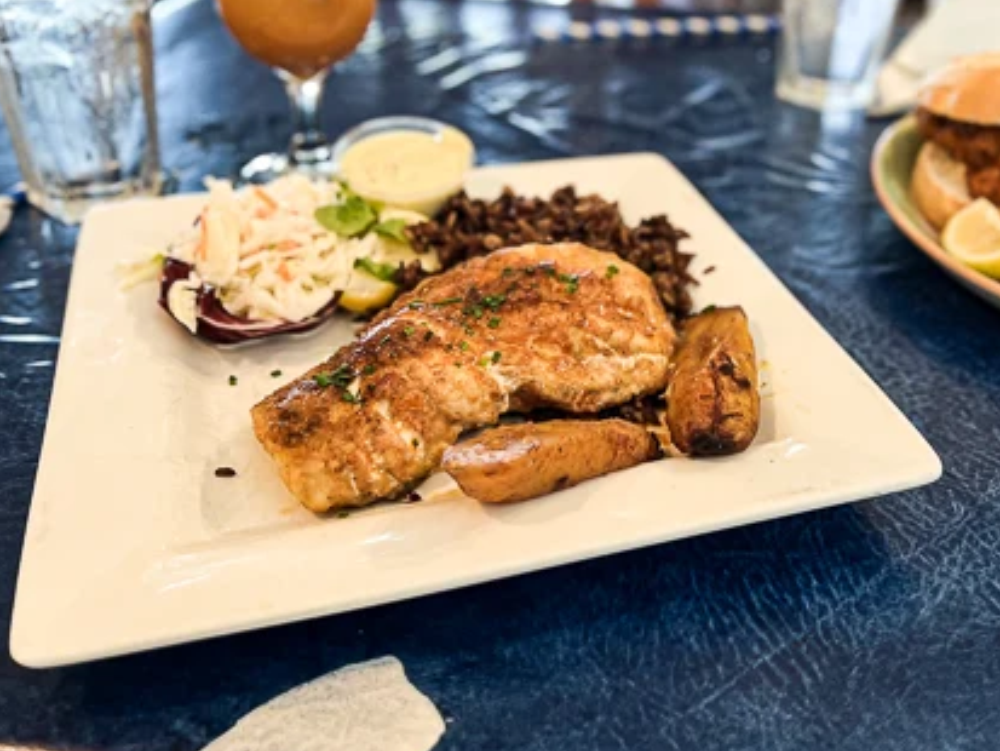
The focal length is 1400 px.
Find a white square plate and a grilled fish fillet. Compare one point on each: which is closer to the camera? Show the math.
White square plate: pixel (294, 563), depth: about 39.8 cm
Grilled fish fillet: pixel (466, 367), depth: about 45.2 cm
Compare the depths: 39.8 < 45.2
Answer: white square plate
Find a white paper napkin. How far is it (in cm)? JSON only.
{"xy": [993, 27], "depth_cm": 76.8}
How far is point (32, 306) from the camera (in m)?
0.534
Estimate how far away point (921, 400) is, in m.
0.511
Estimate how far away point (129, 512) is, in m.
0.414
